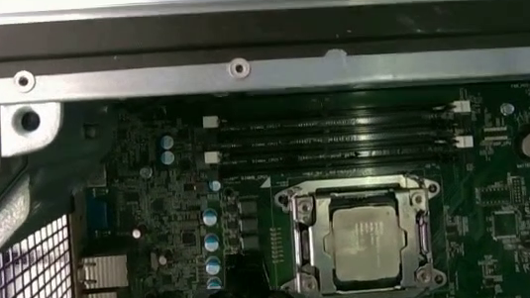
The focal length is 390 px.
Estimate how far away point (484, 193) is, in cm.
24.3
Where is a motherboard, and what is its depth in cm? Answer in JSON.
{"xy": [392, 198], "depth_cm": 23.6}
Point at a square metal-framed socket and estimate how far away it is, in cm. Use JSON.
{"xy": [362, 231], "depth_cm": 23.2}
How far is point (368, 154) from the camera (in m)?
0.24
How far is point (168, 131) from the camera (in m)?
0.24
